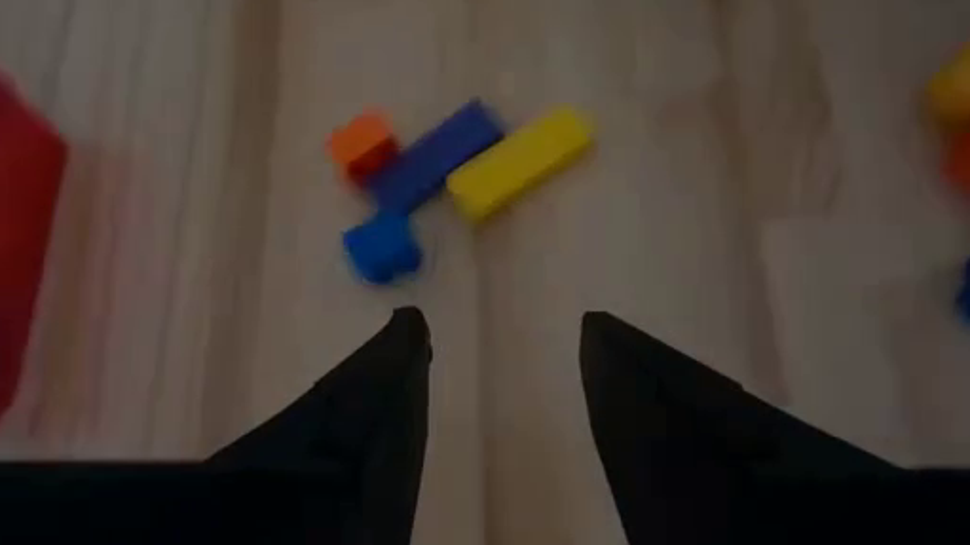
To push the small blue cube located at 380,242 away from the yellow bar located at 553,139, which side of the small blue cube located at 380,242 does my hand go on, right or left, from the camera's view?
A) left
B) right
B
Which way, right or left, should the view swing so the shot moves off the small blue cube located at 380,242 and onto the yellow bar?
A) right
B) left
A
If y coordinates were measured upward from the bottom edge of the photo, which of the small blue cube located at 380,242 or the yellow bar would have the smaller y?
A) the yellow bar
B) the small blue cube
B
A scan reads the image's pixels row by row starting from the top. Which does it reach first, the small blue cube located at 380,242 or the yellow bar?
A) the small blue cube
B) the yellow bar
B
